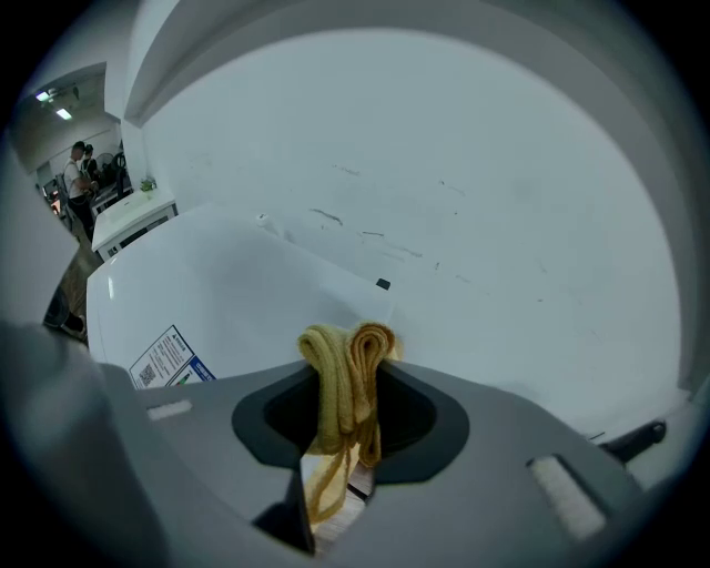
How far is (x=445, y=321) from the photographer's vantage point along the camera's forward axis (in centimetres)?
35.0

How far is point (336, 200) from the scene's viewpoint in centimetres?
30.3

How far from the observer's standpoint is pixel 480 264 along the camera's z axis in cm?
25.1

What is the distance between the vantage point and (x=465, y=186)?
0.202 m

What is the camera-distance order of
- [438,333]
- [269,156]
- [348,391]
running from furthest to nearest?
[438,333], [269,156], [348,391]

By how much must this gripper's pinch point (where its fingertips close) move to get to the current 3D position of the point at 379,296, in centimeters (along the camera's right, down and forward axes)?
(3.7, -3.2, 9.0)

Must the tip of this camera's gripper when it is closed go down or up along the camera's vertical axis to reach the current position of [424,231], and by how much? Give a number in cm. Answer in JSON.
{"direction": "up", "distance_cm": 13.4}

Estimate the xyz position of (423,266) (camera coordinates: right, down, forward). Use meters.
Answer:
(0.131, -0.023, 0.305)

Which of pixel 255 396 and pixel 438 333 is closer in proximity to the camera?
pixel 255 396

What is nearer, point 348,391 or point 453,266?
point 348,391

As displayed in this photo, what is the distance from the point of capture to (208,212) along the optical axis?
0.254 m

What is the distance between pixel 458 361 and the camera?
16.00 inches

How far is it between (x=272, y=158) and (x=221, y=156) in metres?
0.243

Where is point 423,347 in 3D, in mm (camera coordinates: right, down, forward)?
(194, 195, 434)

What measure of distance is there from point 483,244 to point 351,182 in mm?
249

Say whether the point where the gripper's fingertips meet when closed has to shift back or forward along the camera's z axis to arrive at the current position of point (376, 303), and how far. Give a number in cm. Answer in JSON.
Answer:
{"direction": "forward", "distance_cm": 8.5}

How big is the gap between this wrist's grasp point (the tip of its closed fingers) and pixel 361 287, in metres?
0.104

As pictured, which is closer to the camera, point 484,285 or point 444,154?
point 444,154

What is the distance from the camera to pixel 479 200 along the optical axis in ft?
0.662

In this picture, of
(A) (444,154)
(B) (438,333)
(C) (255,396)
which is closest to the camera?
(C) (255,396)

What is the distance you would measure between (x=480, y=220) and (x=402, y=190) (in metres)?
0.133

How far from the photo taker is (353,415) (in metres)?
0.087

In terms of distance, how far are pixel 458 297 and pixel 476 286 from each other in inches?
1.68

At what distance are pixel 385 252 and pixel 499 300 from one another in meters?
0.248

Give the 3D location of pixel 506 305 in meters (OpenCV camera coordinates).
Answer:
(0.302, 0.053, 0.264)

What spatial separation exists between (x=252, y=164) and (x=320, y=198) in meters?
0.220

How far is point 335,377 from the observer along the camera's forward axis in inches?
3.45
